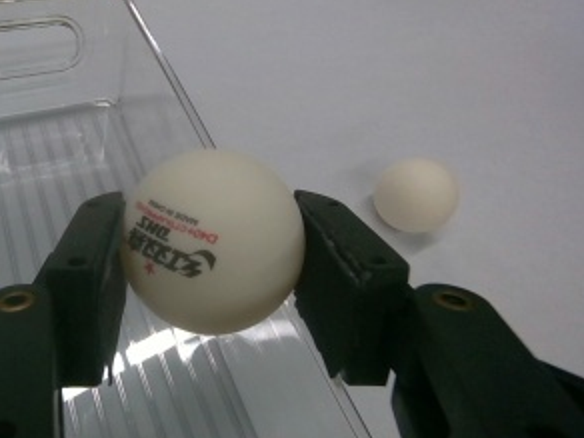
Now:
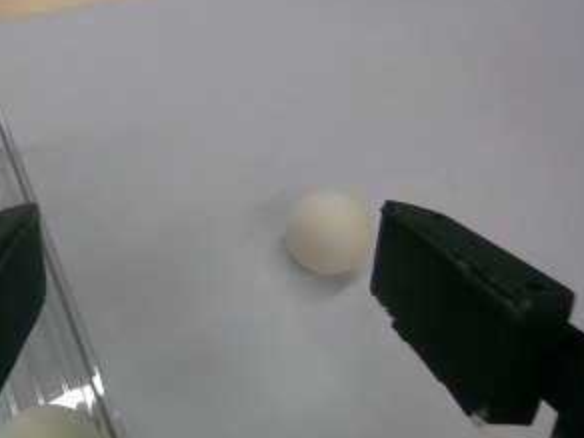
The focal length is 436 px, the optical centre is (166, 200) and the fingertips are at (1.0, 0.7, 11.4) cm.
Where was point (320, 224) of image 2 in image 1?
[410, 189]
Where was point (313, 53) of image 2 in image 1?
[390, 43]
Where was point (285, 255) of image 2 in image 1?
[371, 213]
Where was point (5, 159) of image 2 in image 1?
[119, 109]
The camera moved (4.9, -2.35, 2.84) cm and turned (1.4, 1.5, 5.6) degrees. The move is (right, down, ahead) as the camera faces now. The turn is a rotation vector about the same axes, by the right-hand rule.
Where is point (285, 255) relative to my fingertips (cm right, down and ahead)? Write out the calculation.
In image 1: (371, 213)
Lens distortion: small
Corrected for the turn = (371, 213) rotated by (-1.4, -1.5, -5.6) degrees = (358, 204)
Shift in x = 358 − 285 = 73 px
Pixels from centre = 358 − 166 = 192 px
Depth = (focal length × move right − pixels from centre × move ahead) / shift = (436 × 4.9 − 192 × 2.84) / 73 = (2136.4 − 545.28) / 73 = 1591.12 / 73 = 21.8 cm
Right of the camera = (x − centre x) × depth / focal length = (285 − 166) × 21.8 / 436 = 6.0 cm
Down from the camera = (y − centre y) × depth / focal length = (255 − 200) × 21.8 / 436 = 2.8 cm
From the fingertips = (right, down, depth) − fingertips = (6.0, 2.8, 21.8) − (1.0, 0.7, 11.4) = (5.0, 2.1, 10.4) cm
If I closed now, would that point be between the fingertips? no
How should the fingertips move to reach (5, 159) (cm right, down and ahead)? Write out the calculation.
In image 1: (119, 109)
Lens distortion: small
Corrected for the turn = (119, 109) rotated by (-1.4, -1.5, -5.6) degrees = (100, 125)
Shift in x = 100 − 5 = 95 px
Pixels from centre = 100 − 166 = -66 px
Depth = (focal length × move right − pixels from centre × move ahead) / shift = (436 × 4.9 − (-66) × 2.84) / 95 = (2136.4 − (-187.44)) / 95 = 2323.84 / 95 = 24.5 cm
Right of the camera = (x − centre x) × depth / focal length = (5 − 166) × 24.5 / 436 = -9.0 cm
Down from the camera = (y − centre y) × depth / focal length = (159 − 200) × 24.5 / 436 = -2.3 cm
From the fingertips = (right, down, depth) − fingertips = (-9.0, -2.3, 24.5) − (1.0, 0.7, 11.4) = (-10.0, -3.0, 13.1) cm
If I closed now, would that point be between the fingertips? no
